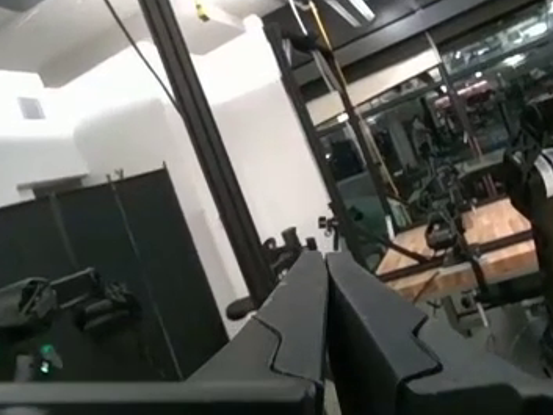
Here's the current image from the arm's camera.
Out of the surface at (251, 277) and the surface at (281, 130), which is closer in?
The surface at (251, 277).
Estimate how far from the lens the surface at (112, 227) is.
Approximately 3.47 metres.
Compute the depth of the surface at (130, 237) in camera coordinates.
Approximately 3.58 metres.
In three-dimensional space, how far apart are the surface at (281, 130) and the surface at (44, 68)?
Approximately 2.63 metres.
